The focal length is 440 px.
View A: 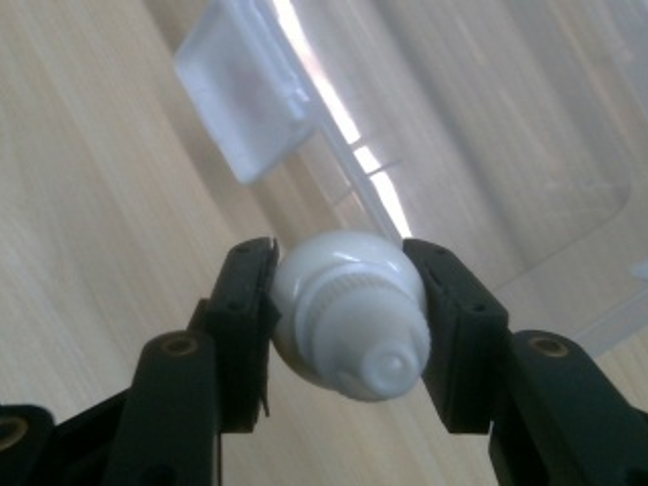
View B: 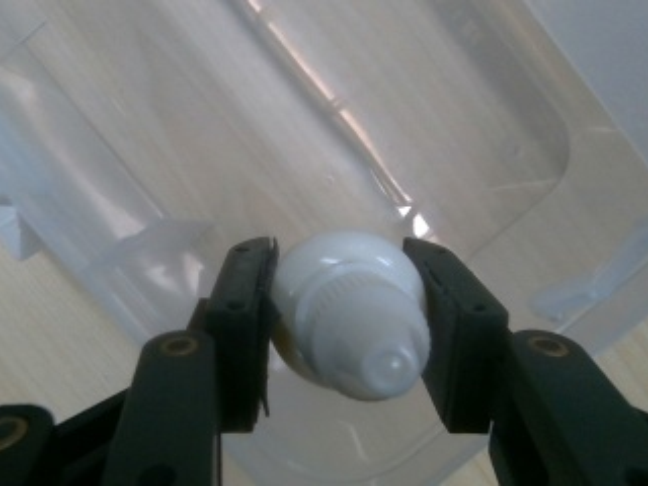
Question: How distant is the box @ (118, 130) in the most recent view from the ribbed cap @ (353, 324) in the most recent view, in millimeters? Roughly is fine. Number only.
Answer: 176

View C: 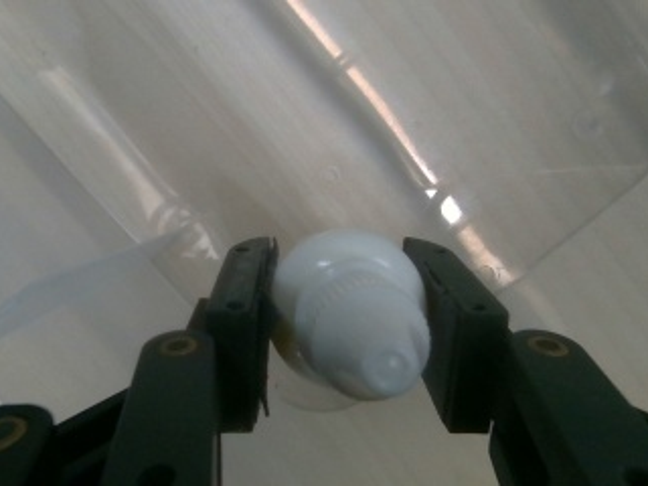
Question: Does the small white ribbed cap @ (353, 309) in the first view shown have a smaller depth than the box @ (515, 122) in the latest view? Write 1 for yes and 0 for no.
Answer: 1

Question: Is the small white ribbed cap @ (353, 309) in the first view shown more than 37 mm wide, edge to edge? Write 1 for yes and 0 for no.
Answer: 0

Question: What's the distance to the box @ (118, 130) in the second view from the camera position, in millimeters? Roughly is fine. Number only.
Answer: 206

